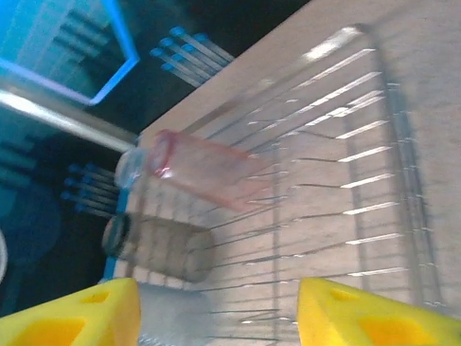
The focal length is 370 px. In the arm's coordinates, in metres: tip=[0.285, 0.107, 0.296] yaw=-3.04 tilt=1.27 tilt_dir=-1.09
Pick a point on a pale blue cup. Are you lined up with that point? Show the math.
Pale blue cup: pixel (173, 318)
Going straight down, the gripper lands: right of the image
Error right in the image ~ -0.333 m
Error up in the image ~ 0.084 m
Image right, in the arm's axes = (cos(yaw), sin(yaw)) = (cos(-3.04), sin(-3.04)) = (-0.995, -0.101)
Image up, in the arm's axes = (-sin(yaw), cos(yaw)) = (0.101, -0.995)
Move = error right * image right + error up * image up = -0.333 * (-0.995, -0.101) + 0.084 * (0.101, -0.995) = (0.340, -0.050) m
Target = tip + move = (0.285, 0.107) + (0.340, -0.050) = (0.625, 0.057) m
Distance to move = sqrt(0.340**2 + (-0.050)**2) = 0.344 m
Lined up (within 0.02 m)? 0.344 >= 0.02, so no
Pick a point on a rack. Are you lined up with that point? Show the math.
Rack: pixel (381, 166)
Going straight down, the gripper lands: right of the image
Error right in the image ~ -0.064 m
Error up in the image ~ 0.200 m
Image right, in the arm's axes = (cos(yaw), sin(yaw)) = (cos(-3.04), sin(-3.04)) = (-0.995, -0.101)
Image up, in the arm's axes = (-sin(yaw), cos(yaw)) = (0.101, -0.995)
Move = error right * image right + error up * image up = -0.064 * (-0.995, -0.101) + 0.200 * (0.101, -0.995) = (0.084, -0.193) m
Target = tip + move = (0.285, 0.107) + (0.084, -0.193) = (0.369, -0.086) m
Distance to move = sqrt(0.084**2 + (-0.193)**2) = 0.210 m
Lined up (within 0.02 m)? 0.210 >= 0.02, so no
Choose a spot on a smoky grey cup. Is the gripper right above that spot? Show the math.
Smoky grey cup: pixel (159, 250)
Going straight down, the gripper lands: right of the image
Error right in the image ~ -0.329 m
Error up in the image ~ 0.162 m
Image right, in the arm's axes = (cos(yaw), sin(yaw)) = (cos(-3.04), sin(-3.04)) = (-0.995, -0.101)
Image up, in the arm's axes = (-sin(yaw), cos(yaw)) = (0.101, -0.995)
Move = error right * image right + error up * image up = -0.329 * (-0.995, -0.101) + 0.162 * (0.101, -0.995) = (0.344, -0.128) m
Target = tip + move = (0.285, 0.107) + (0.344, -0.128) = (0.629, -0.021) m
Distance to move = sqrt(0.344**2 + (-0.128)**2) = 0.367 m
Lined up (within 0.02 m)? 0.367 >= 0.02, so no
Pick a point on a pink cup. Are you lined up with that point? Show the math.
Pink cup: pixel (211, 170)
Going straight down, the gripper lands: right of the image
Error right in the image ~ -0.227 m
Error up in the image ~ 0.238 m
Image right, in the arm's axes = (cos(yaw), sin(yaw)) = (cos(-3.04), sin(-3.04)) = (-0.995, -0.101)
Image up, in the arm's axes = (-sin(yaw), cos(yaw)) = (0.101, -0.995)
Move = error right * image right + error up * image up = -0.227 * (-0.995, -0.101) + 0.238 * (0.101, -0.995) = (0.250, -0.214) m
Target = tip + move = (0.285, 0.107) + (0.250, -0.214) = (0.535, -0.107) m
Distance to move = sqrt(0.250**2 + (-0.214)**2) = 0.329 m
Lined up (within 0.02 m)? 0.329 >= 0.02, so no
